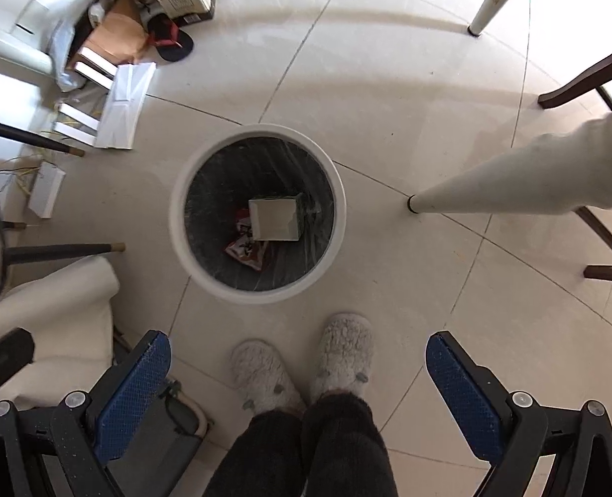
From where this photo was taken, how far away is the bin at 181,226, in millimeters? It's roughly 457 mm from the lens.
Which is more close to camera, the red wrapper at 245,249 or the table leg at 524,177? The table leg is closer.
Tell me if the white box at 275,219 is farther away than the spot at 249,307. No.
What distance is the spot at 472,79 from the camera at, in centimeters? Estimated at 70.6 cm.
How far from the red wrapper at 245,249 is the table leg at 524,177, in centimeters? Estimated: 49.8 cm.
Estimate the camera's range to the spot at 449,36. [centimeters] Close to 70.2 cm.
